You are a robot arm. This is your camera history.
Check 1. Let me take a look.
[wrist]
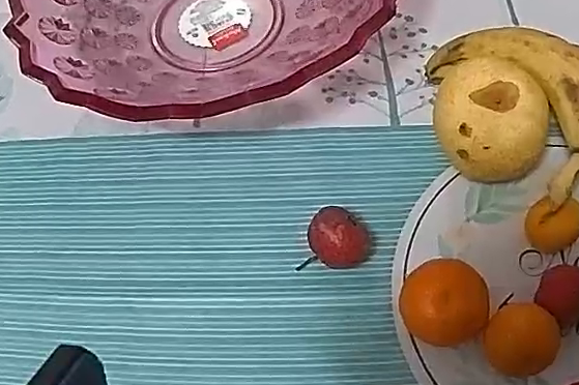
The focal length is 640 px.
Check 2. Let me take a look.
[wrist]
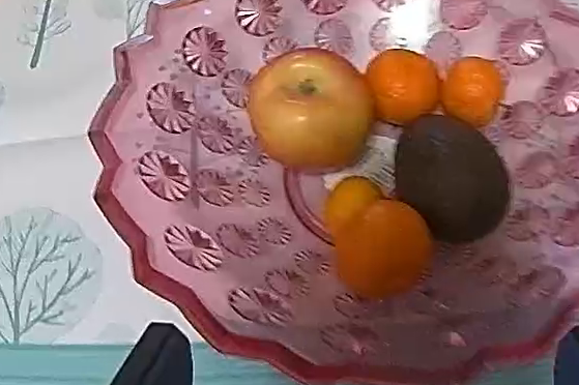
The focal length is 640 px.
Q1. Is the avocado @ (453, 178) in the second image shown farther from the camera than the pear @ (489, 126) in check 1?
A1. nope

